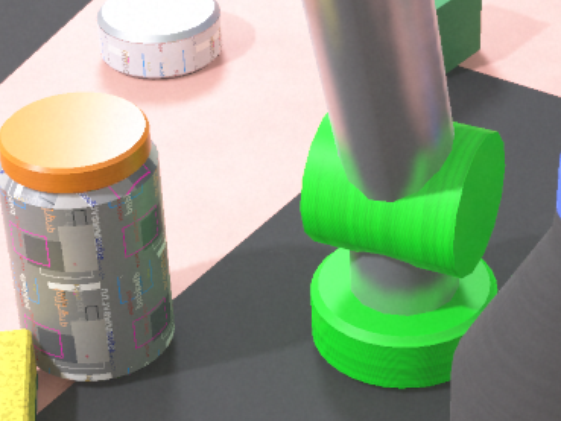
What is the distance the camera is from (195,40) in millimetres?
1107

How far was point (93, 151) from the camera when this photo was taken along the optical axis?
0.798 meters

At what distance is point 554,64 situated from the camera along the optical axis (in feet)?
3.666

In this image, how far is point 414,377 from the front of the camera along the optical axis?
0.840 meters

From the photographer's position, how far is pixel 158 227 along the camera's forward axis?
835 mm

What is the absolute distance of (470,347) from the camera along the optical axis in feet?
1.635
